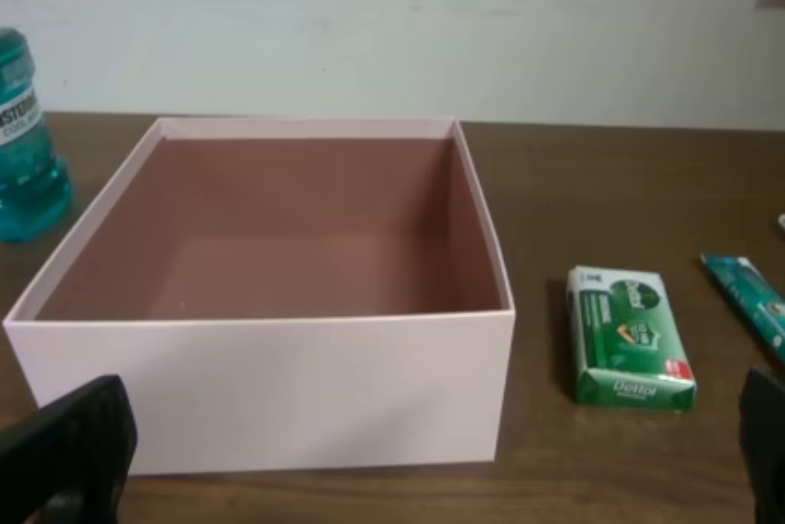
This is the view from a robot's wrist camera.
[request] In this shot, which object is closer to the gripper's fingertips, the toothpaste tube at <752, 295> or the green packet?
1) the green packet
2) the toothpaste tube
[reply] 1
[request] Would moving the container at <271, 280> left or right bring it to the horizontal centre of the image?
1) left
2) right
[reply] 2
